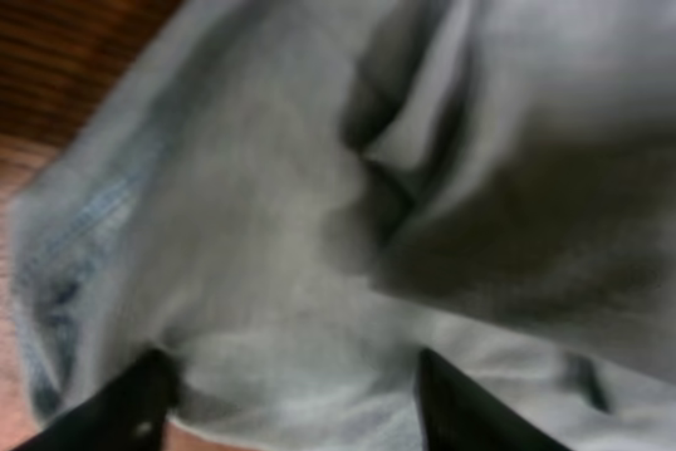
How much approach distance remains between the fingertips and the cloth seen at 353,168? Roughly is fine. approximately 0.01 m
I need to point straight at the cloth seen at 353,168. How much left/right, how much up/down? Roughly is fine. 0.01 m right and 0.05 m up
